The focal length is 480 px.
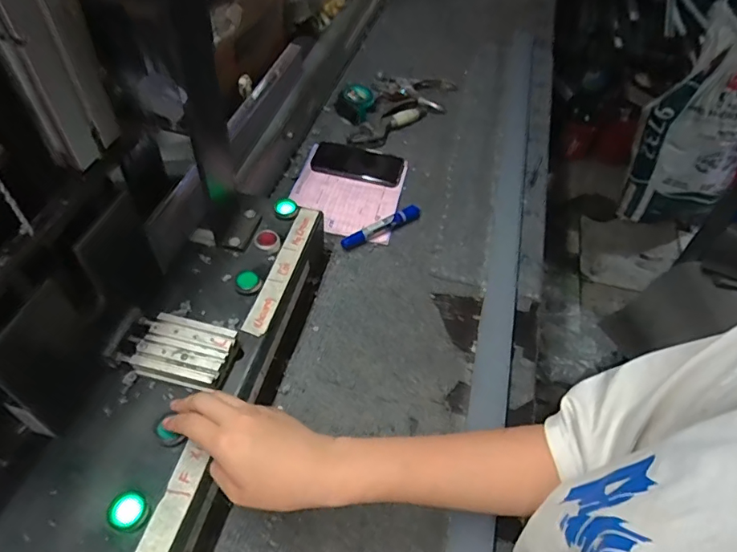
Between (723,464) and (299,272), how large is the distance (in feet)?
1.412

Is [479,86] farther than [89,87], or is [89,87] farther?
[479,86]

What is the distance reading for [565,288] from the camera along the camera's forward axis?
1.794 meters

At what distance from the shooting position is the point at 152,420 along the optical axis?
430 mm

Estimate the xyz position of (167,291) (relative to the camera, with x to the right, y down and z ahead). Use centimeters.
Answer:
(-21.4, 1.7, 51.5)

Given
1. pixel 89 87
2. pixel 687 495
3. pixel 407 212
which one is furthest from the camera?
pixel 407 212

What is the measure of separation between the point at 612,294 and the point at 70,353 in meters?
1.760

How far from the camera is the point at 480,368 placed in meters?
0.575

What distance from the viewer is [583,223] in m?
1.969

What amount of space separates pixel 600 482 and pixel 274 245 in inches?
15.78

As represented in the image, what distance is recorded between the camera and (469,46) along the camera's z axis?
1.093 meters

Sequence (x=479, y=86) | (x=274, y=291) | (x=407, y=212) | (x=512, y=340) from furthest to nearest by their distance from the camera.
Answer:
(x=479, y=86)
(x=407, y=212)
(x=512, y=340)
(x=274, y=291)

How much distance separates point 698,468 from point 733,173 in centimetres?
198.5

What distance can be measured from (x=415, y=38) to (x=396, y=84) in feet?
0.745

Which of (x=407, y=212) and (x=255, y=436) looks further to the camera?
(x=407, y=212)

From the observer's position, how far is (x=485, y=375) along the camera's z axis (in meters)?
0.568

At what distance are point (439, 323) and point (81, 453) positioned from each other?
0.400m

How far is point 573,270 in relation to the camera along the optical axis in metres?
1.861

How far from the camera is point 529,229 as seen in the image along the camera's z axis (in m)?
0.739

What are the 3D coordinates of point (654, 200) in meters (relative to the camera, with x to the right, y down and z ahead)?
(1.104, -0.293, 1.869)

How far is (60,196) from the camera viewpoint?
0.369 m

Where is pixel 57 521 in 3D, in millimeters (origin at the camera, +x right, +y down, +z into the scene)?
(-240, 189, 374)

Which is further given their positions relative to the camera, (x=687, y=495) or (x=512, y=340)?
(x=512, y=340)
